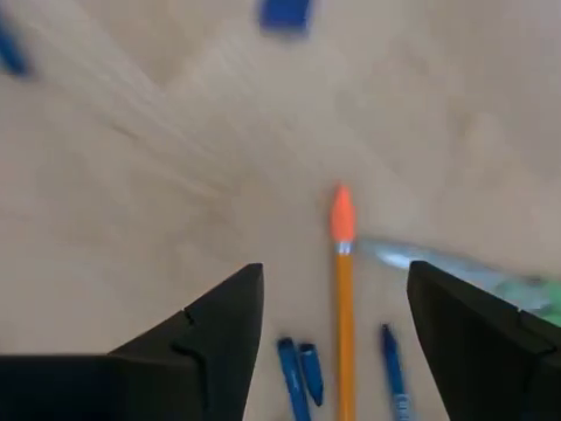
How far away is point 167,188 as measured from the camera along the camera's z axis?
0.532 ft

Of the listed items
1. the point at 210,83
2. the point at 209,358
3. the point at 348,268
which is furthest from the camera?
the point at 348,268

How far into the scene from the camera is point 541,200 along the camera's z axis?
0.181 m

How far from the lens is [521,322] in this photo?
0.066m

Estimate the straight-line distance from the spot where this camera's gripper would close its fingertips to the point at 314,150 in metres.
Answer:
0.073

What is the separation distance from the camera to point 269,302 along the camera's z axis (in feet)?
0.582

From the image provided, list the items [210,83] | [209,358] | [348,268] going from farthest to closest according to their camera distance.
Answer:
[348,268] > [210,83] > [209,358]

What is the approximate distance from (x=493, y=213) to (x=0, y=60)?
0.220 meters

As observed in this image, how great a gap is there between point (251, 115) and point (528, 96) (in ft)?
0.423

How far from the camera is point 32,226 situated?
160mm

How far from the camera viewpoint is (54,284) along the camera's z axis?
0.166 m

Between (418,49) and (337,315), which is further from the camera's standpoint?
(337,315)

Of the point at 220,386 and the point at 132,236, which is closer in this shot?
the point at 220,386

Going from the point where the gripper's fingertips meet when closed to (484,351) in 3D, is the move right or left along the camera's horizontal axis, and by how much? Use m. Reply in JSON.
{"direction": "right", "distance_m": 0.022}

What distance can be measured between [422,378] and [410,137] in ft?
0.413

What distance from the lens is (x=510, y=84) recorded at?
16.8 centimetres

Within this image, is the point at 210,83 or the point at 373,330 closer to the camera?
the point at 210,83

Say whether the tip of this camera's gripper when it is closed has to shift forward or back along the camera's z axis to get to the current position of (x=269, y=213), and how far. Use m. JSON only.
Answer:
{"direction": "forward", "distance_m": 0.060}

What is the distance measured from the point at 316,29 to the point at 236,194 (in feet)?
0.250

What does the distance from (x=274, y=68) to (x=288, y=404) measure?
160 mm

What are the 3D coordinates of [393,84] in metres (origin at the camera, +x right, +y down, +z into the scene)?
(0.049, -0.055, 0.163)

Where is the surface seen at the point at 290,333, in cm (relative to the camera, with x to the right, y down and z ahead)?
(0.5, 6.0, 18.2)

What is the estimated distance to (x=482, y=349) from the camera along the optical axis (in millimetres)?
68

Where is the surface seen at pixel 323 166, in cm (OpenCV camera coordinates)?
(1.9, -1.9, 16.7)

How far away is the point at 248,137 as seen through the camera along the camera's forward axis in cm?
16.1

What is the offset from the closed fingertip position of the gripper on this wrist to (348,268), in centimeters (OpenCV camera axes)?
(1.6, 0.8, 6.7)

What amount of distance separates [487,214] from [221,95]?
137mm
